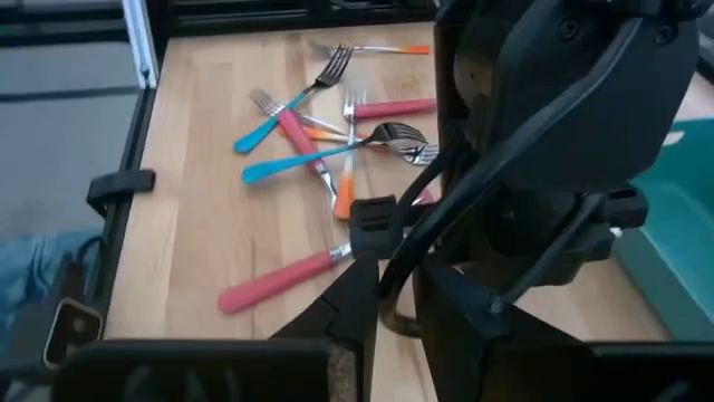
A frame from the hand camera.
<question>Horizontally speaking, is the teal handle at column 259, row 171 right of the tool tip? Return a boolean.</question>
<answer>False</answer>
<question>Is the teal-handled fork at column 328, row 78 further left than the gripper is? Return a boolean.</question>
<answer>True</answer>
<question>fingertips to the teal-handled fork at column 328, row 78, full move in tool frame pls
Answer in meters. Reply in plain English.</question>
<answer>Using the gripper's own axes, the move from the fingertips to the teal-handled fork at column 328, row 78 is 0.050 meters to the left, 0.040 meters up and 0.373 meters forward.</answer>
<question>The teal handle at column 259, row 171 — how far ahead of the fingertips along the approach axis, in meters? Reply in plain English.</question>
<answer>Moving straight along its axis, the tool tip reaches the level of the teal handle at column 259, row 171 after 0.234 meters.</answer>
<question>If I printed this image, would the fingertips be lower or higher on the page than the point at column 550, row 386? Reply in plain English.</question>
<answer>The fingertips are higher in the image.</answer>
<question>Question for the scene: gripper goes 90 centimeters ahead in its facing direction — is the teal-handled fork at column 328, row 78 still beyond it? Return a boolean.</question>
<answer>False</answer>
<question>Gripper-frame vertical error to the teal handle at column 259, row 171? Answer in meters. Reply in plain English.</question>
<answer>The TCP, moving up or down in the gripper frame to center on the teal handle at column 259, row 171, needs to go 0.038 meters down.</answer>
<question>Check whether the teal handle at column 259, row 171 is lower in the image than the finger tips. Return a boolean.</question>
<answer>False.</answer>
